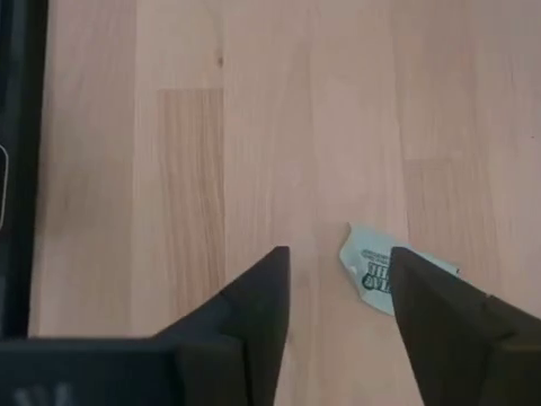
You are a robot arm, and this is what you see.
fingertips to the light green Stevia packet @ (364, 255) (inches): 3
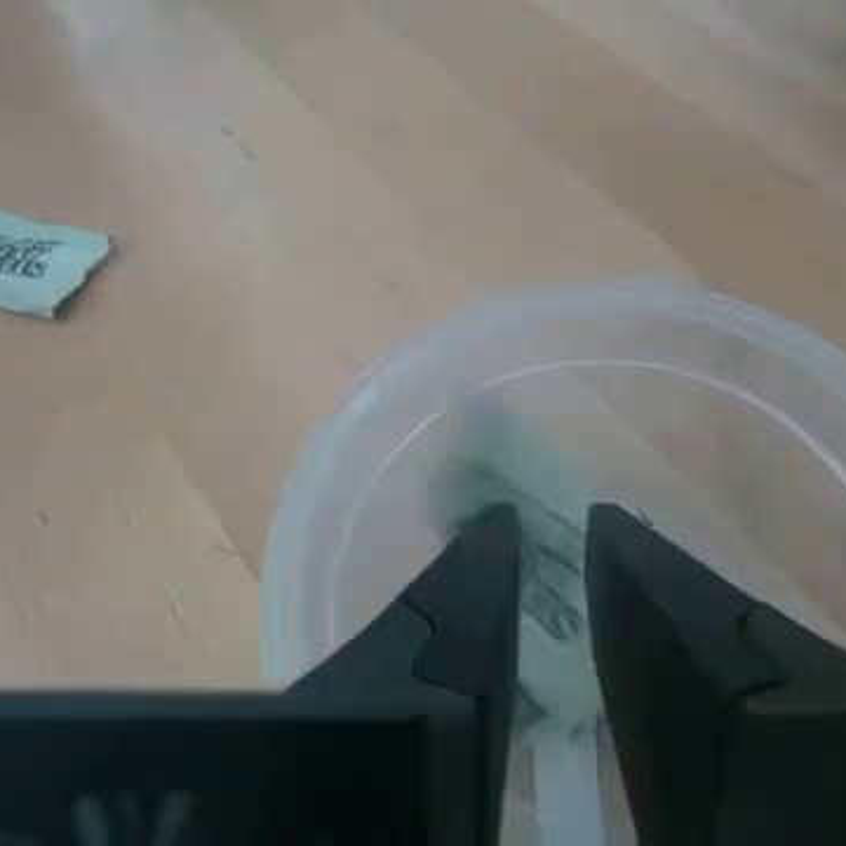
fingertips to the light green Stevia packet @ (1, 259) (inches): 8
